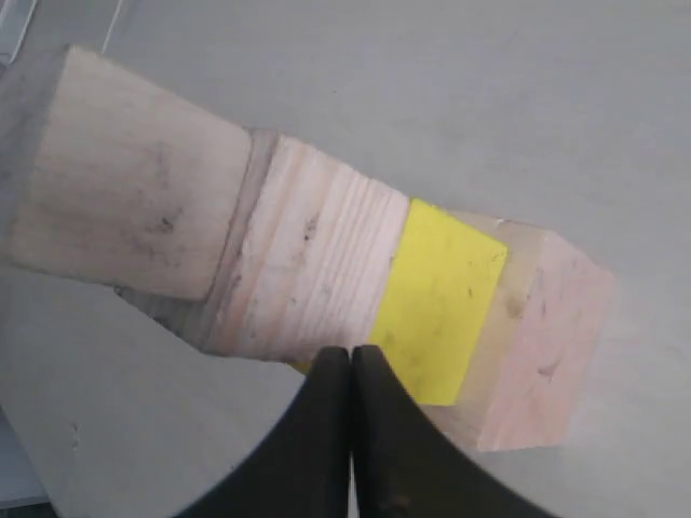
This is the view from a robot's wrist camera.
Prompt: Compute the depth of the point at (x=352, y=75) in camera coordinates.
a) 387 mm
b) 202 mm
c) 741 mm
Response: a

Prompt: What's the range from the camera to the point at (x=192, y=126)?
a) 105 mm
b) 52 mm
c) 214 mm
Response: a

Prompt: Work out how far the point at (x=469, y=69) is from the point at (x=656, y=248).
a) 30 mm
b) 52 mm
c) 151 mm
d) 89 mm
Response: c

